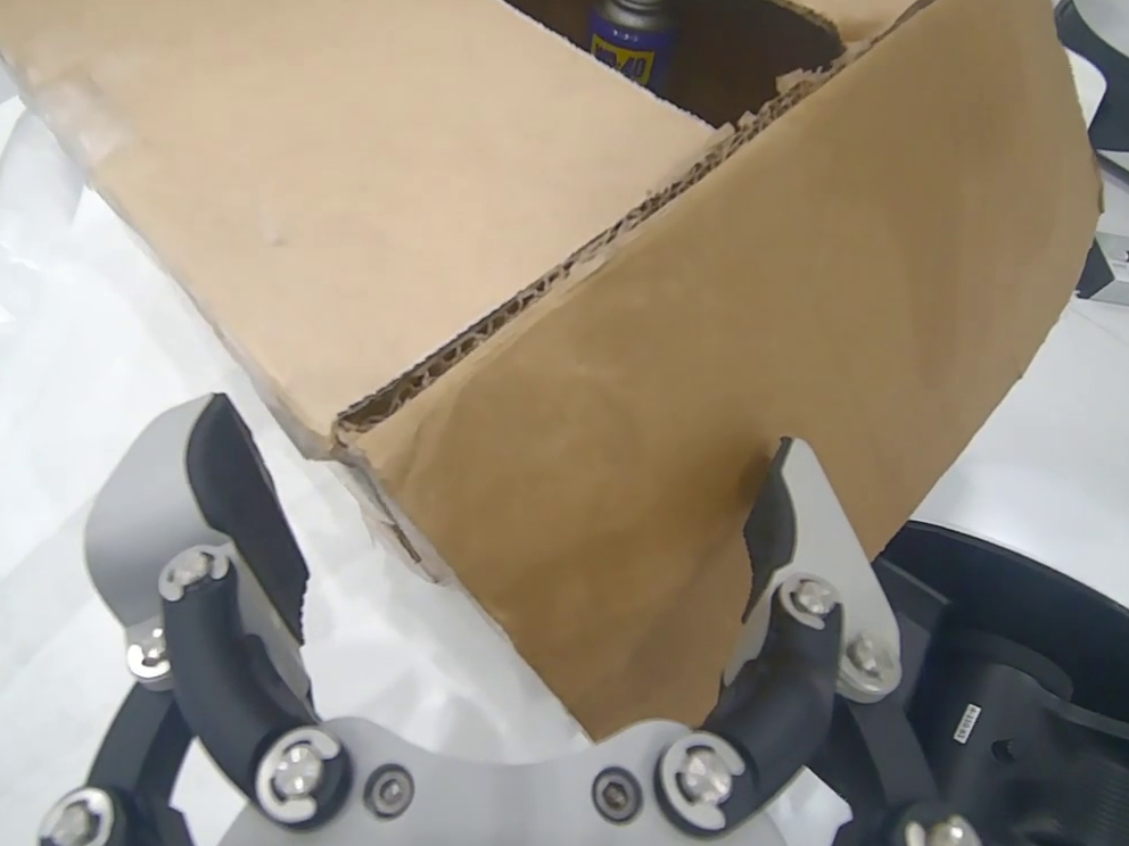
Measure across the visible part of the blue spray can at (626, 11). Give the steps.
Real size ≈ 3.6 cm
Edges: (596, 7), (669, 18)
Apparent size = √((669 - 596)² + (18 - 7)²) = 74 px
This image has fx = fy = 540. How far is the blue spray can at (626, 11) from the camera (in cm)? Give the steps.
Depth = focal length × real size / apparent size = 540 × 3.6 / 74 = 26.3 cm
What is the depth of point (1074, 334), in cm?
92.6
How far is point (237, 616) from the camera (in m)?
0.08
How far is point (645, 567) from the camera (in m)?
0.12
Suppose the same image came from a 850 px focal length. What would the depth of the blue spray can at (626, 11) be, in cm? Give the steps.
Depth = focal length × real size / apparent size = 850 × 3.6 / 74 = 41.4 cm
